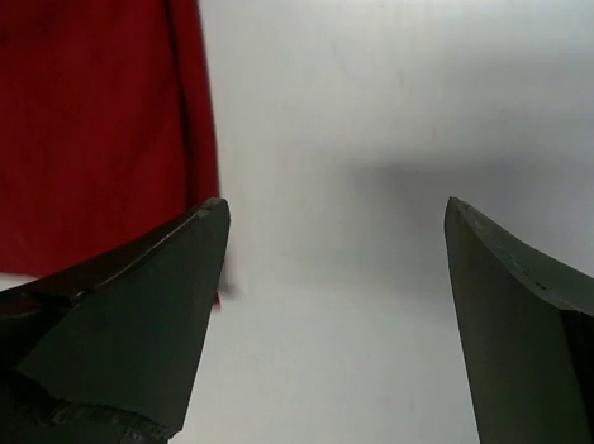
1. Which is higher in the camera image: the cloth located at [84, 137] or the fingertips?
the cloth located at [84, 137]
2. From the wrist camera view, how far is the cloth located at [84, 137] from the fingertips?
18.4 cm
